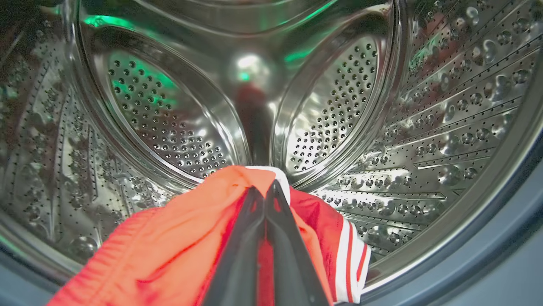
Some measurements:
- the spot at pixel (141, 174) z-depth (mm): 353
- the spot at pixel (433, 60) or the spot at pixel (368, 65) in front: spot at pixel (433, 60)
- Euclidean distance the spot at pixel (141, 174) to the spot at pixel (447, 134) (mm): 475
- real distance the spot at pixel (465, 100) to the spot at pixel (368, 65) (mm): 156
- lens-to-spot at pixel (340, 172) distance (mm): 425
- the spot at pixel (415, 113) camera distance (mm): 320
